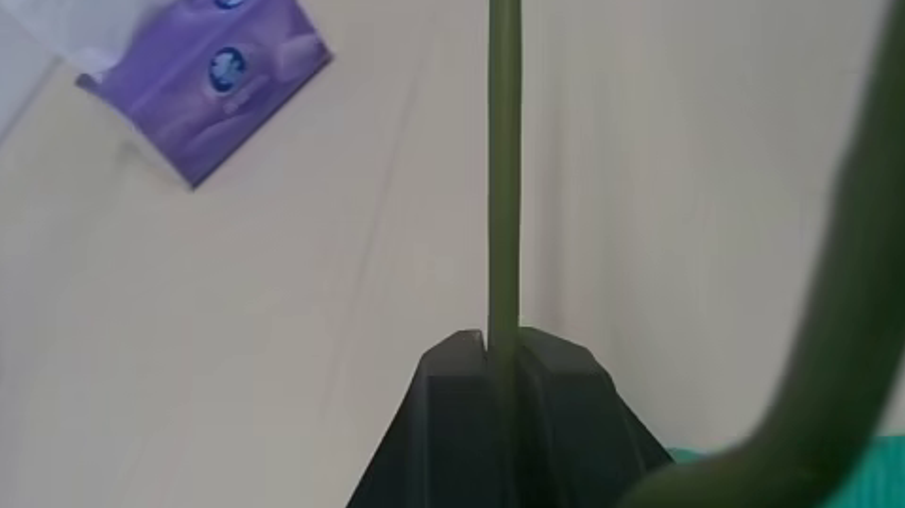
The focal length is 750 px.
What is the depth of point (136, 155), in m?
0.475
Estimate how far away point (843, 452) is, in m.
0.063
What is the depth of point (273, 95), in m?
0.422
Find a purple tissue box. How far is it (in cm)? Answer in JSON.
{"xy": [235, 48], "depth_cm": 39.8}
